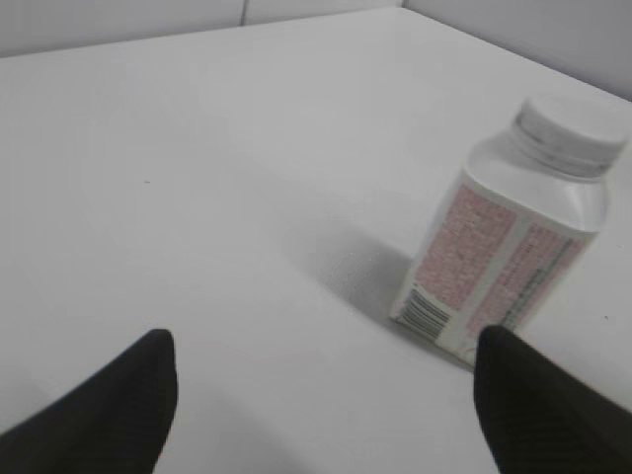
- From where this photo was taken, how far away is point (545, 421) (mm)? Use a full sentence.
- The camera is separated from point (545, 421) by 87mm.
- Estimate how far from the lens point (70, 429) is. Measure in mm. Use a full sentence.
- From the lens, point (70, 429) is about 77mm away.
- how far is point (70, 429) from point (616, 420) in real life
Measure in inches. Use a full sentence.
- The direct distance between point (616, 420) and point (70, 429) works out to 3.4in.
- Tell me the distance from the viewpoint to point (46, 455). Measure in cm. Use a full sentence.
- Point (46, 455) lies at roughly 7.0cm from the camera.
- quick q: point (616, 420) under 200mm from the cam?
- yes
